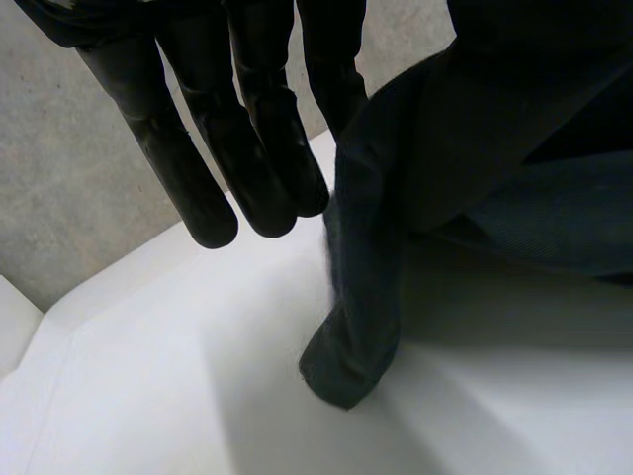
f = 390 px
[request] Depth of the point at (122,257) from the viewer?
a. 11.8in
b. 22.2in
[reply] b.
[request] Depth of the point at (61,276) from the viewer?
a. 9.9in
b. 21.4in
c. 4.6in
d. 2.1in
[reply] b.
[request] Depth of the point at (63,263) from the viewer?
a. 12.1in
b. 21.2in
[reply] b.
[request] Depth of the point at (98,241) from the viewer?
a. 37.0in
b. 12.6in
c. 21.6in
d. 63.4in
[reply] c.
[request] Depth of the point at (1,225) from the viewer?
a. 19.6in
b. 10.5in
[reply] a.
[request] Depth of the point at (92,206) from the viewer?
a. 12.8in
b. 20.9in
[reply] b.
